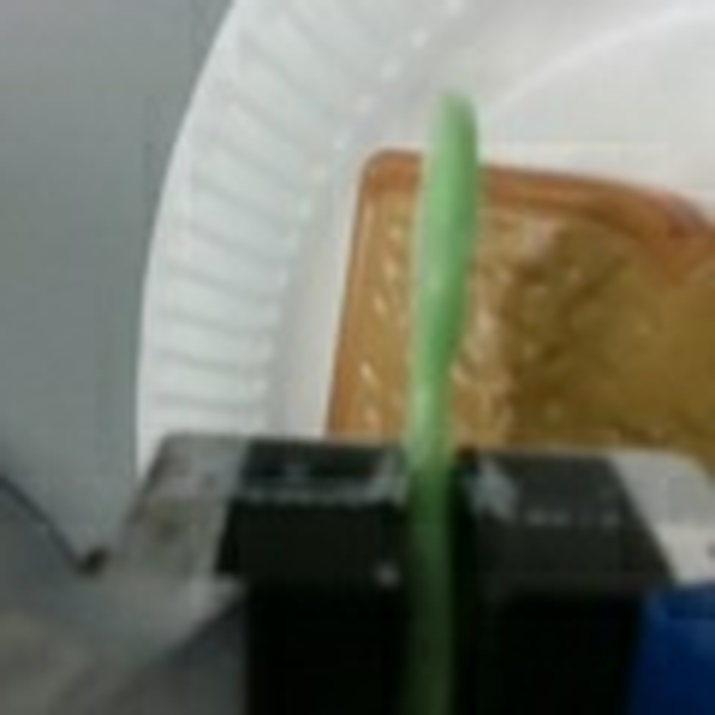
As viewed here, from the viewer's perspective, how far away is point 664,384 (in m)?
0.12

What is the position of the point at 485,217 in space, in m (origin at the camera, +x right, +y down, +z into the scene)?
(0.014, -0.024, 0.131)

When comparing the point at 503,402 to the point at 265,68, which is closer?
the point at 503,402

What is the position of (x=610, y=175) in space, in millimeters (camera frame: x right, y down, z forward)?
(34, -32, 136)

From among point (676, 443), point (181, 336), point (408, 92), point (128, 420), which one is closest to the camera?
point (676, 443)

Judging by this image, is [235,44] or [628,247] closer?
[628,247]

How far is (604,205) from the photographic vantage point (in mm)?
121

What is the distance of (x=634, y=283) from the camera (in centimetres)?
11.9

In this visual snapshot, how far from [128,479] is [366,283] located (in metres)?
0.11

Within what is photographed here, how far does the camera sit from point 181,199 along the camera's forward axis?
0.571 ft

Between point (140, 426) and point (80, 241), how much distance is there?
0.07 m

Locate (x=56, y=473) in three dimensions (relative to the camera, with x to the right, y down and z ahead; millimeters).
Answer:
(-91, 24, 250)

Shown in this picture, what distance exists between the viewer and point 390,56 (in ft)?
0.50

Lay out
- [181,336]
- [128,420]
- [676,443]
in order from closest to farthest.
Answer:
[676,443], [181,336], [128,420]

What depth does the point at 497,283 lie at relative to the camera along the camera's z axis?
0.13 metres

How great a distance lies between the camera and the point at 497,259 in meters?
0.13

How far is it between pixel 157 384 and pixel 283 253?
0.131ft

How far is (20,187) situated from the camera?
0.25m

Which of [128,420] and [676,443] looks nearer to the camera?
[676,443]

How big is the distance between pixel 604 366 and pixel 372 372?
0.04 metres

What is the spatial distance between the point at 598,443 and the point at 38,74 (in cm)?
19.0

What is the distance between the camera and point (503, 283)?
5.10 inches

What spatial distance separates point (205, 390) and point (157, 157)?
6.7cm
